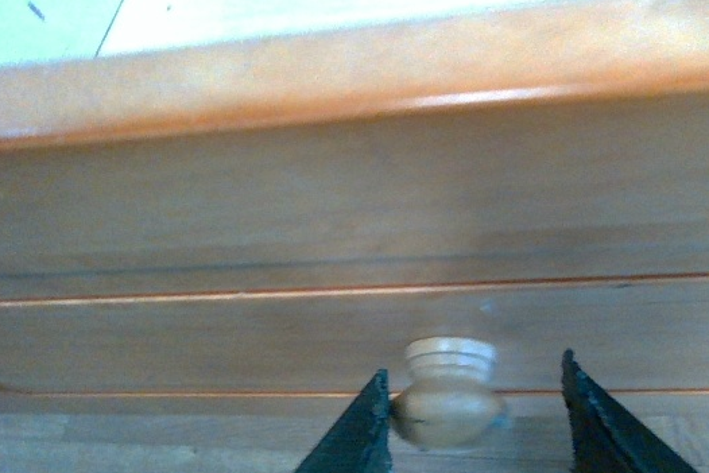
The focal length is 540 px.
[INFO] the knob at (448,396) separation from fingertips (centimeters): 0.5
